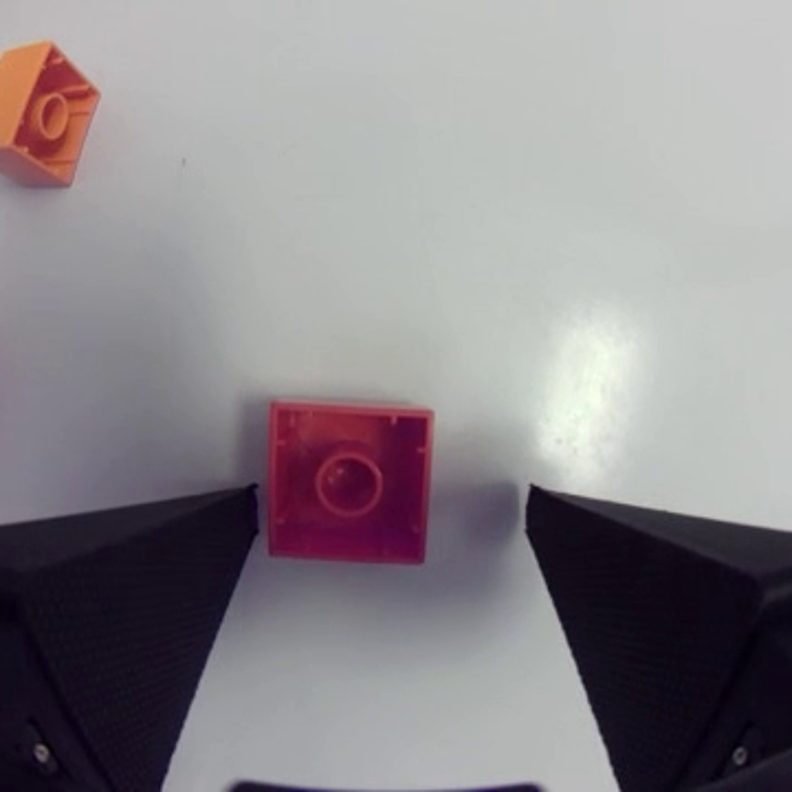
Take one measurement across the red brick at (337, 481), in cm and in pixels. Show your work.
Actual size: about 3.5 cm
Endpoints: (266, 478), (429, 486)
Size in the image = sqrt((429 - 266)^2 + (486 - 478)^2) = 163 px
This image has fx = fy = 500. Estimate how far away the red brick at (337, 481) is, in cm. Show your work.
Depth = focal length * actual size / size in the image = 500 * 3.5 / 163 = 10.7 cm
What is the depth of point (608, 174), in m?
0.122
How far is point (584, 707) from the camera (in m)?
0.123
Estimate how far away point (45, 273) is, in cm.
11.3
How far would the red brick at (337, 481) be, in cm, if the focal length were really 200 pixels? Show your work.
Depth = focal length * actual size / size in the image = 200 * 3.5 / 163 = 4.3 cm
